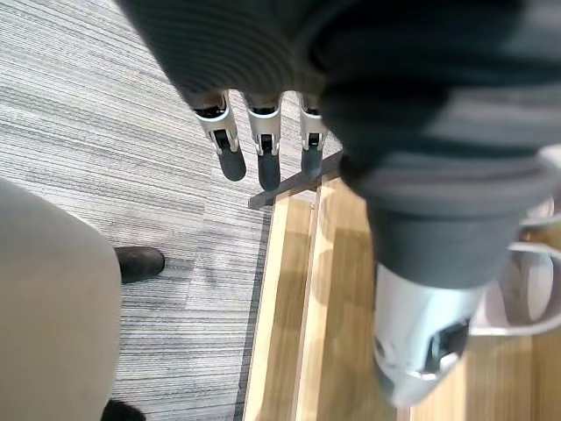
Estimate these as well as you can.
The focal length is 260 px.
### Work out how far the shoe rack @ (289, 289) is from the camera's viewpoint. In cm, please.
Approximately 51.6 cm.

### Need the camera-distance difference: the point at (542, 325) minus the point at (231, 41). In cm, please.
The point at (542, 325) is 15.6 cm farther back.

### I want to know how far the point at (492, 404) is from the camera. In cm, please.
Somewhere near 23.3 cm.

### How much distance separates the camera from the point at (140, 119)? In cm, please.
Around 51.7 cm.

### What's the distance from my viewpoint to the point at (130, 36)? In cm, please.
52.3 cm from the camera.

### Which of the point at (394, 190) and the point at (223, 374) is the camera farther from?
My answer is the point at (223, 374).

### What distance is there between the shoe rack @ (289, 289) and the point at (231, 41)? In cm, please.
About 49.0 cm apart.

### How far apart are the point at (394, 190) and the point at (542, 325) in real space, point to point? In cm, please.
About 27.0 cm, straight-line.

